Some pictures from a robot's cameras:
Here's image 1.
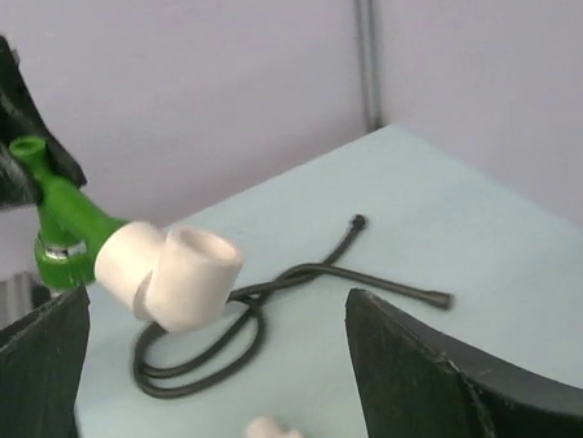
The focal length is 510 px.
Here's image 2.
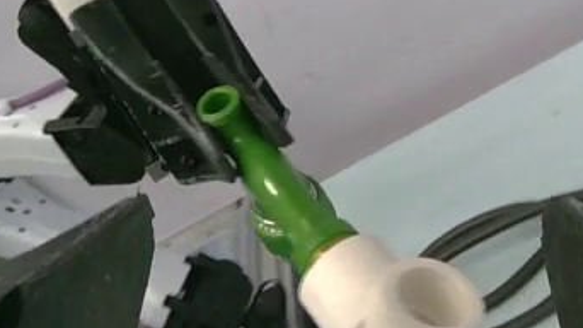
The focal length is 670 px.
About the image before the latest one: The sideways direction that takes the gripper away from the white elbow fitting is right.
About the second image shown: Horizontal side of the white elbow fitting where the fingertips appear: left
